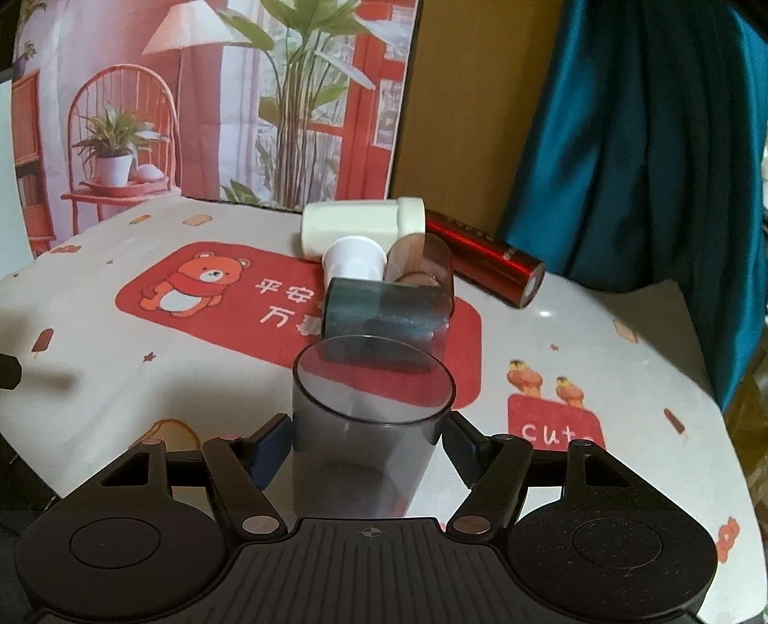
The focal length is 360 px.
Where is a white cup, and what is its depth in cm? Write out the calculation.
Position in the image: (355, 257)
Opposite edges: (322, 263), (386, 255)
Size in the image = sqrt((386 - 322)^2 + (263 - 255)^2) = 64 px
Real size: about 6.0 cm
Distance = focal length * real size / size in the image = 360 * 6.0 / 64 = 33.8 cm
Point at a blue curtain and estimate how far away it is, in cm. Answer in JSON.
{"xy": [648, 144], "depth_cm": 28.7}
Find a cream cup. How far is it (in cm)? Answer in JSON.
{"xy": [360, 226], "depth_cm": 36.4}
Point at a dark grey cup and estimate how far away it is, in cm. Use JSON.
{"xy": [384, 312], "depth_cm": 25.3}
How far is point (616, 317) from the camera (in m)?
0.421
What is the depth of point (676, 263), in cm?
35.3
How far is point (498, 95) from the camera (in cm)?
42.7
